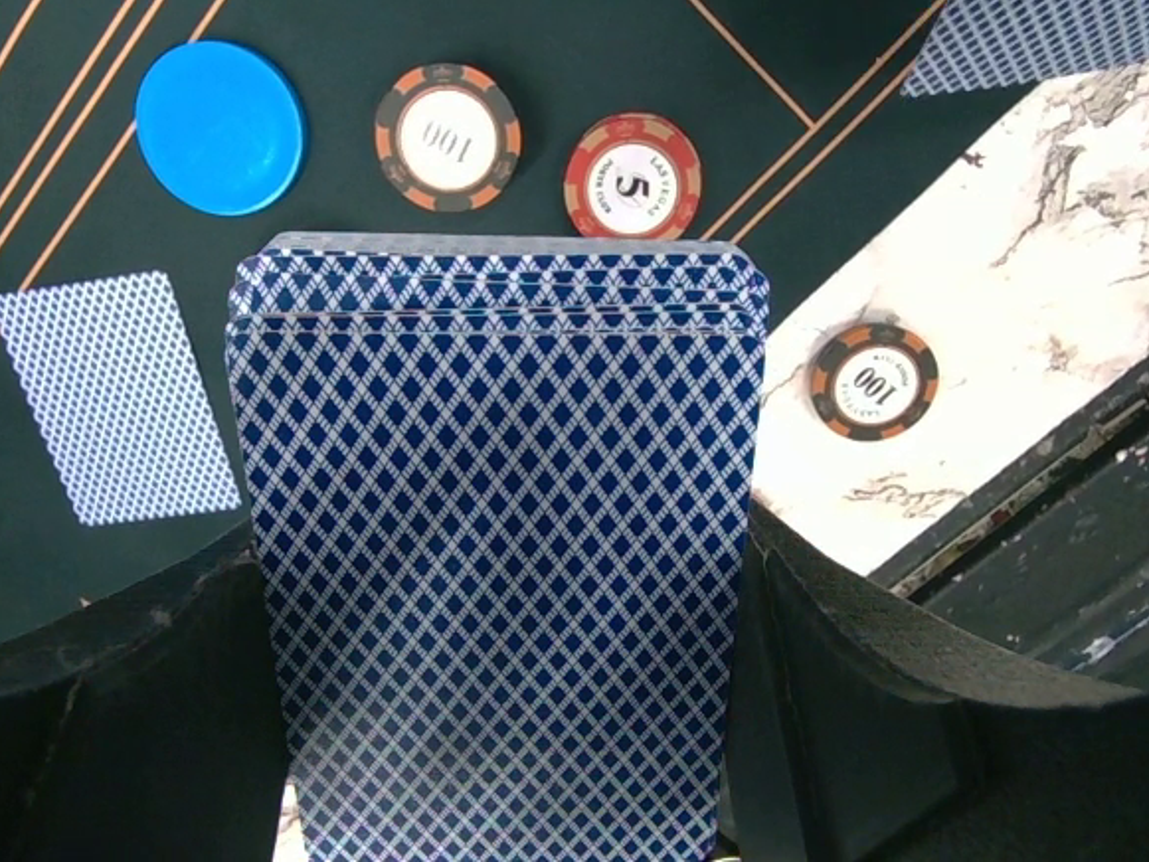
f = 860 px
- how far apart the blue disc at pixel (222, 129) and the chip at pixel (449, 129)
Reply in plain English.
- Roughly 2.9 in.
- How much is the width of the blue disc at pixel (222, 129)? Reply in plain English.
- I'd estimate 2.0 in.
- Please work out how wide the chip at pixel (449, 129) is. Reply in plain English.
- That'd be about 1.6 in.
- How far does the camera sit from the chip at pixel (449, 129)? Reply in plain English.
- Roughly 9.2 in.
